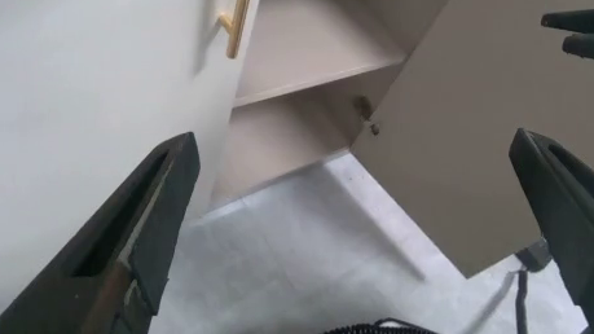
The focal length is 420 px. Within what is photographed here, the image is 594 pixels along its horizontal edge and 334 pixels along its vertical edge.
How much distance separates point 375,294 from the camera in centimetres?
95.8

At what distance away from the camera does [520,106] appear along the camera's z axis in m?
0.64

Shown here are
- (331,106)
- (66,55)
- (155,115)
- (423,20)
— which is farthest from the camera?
(331,106)

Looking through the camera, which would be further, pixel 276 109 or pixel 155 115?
pixel 276 109

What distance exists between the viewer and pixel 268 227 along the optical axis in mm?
955

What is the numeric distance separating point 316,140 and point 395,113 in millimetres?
185

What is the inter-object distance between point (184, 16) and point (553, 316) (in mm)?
1173

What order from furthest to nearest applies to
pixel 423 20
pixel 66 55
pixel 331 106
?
pixel 331 106 > pixel 423 20 > pixel 66 55

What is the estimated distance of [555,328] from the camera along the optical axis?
3.481 feet

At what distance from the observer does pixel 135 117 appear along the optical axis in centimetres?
47.2

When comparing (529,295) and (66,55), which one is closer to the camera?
(66,55)

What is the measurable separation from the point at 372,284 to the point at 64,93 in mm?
767

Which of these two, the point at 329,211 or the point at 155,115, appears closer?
the point at 155,115

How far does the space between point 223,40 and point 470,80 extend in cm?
43.5

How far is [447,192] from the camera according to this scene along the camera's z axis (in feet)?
2.77

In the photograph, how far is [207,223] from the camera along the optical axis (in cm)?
91.0

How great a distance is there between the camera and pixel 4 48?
328 mm

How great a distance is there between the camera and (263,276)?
0.90 metres

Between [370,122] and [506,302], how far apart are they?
61.9 cm

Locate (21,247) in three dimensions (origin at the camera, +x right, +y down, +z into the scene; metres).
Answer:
(-0.362, 0.107, 0.576)

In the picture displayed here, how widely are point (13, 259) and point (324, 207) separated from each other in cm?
62.2

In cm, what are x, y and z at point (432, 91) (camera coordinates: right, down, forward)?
(24.7, -13.8, 75.1)

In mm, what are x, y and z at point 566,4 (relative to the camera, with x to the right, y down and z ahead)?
(357, -216, 529)
